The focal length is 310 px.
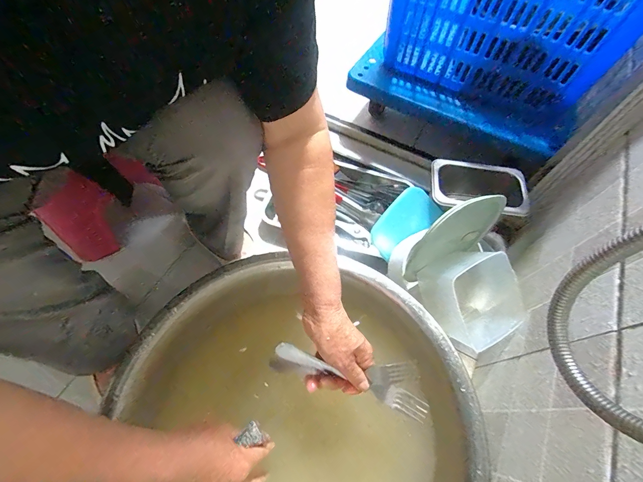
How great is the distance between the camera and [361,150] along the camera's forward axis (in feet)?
2.49

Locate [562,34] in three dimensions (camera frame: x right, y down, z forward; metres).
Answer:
(0.388, -0.333, 0.493)

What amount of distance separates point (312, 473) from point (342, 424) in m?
0.07

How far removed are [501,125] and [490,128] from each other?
0.02 meters

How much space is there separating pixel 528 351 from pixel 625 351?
0.513 feet

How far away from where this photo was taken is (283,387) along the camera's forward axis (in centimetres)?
46.4

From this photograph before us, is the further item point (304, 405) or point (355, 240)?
point (355, 240)

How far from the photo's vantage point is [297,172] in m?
0.33

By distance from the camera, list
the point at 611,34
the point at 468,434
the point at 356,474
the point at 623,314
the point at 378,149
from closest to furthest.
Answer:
the point at 623,314, the point at 468,434, the point at 356,474, the point at 611,34, the point at 378,149

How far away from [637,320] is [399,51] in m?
0.59

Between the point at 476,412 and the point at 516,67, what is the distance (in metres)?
0.58

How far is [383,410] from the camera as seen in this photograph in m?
0.44

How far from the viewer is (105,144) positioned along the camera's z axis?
23.4 cm

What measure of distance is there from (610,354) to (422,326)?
19.7cm

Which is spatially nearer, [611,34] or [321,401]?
[321,401]

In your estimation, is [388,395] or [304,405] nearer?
[388,395]

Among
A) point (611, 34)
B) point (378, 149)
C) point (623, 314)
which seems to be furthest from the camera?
point (378, 149)

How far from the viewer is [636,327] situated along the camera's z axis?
278 millimetres

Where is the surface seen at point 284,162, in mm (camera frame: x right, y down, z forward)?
(-40, -85, 334)

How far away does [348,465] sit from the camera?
1.389 feet

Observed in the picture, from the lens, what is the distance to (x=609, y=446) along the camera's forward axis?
0.25m

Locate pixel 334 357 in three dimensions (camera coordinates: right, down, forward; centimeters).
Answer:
(1.5, 13.6, 35.6)

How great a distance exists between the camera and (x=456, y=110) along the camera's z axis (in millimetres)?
619
